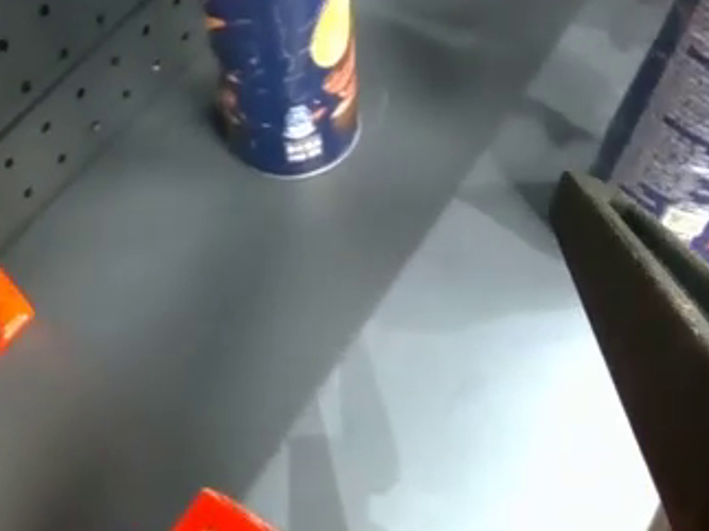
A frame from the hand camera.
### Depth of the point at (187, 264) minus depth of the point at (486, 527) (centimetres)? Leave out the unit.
5.1

